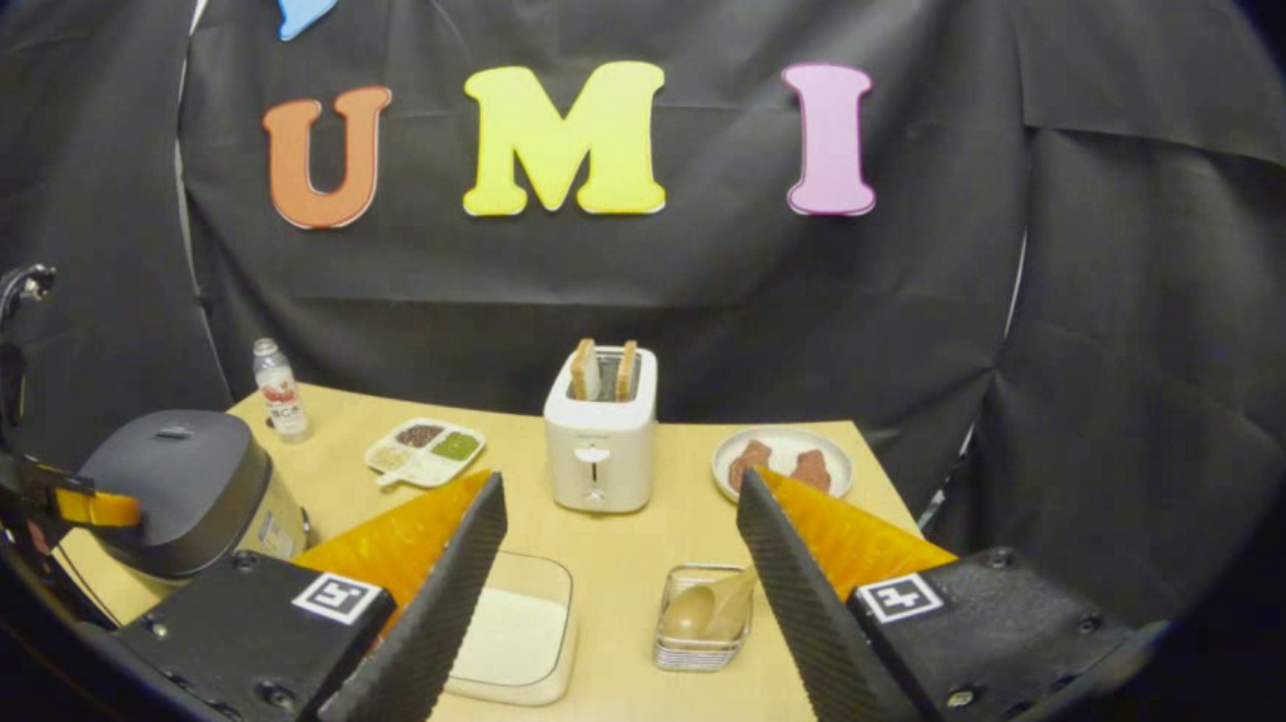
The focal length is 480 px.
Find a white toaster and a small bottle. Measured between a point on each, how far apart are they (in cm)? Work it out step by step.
White toaster: at (599, 441), depth ≈ 52.8 cm
Small bottle: at (279, 389), depth ≈ 61.3 cm
Gap in the image plane ≈ 52.0 cm
Depth gap = 61.3 - 52.8 = 8.5 cm
Distance = √(gap in the image plane² + depth gap²) = √(52.0² + 8.5²) = 52.7 cm
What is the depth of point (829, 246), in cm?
85.8
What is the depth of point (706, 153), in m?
0.845
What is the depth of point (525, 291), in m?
0.909
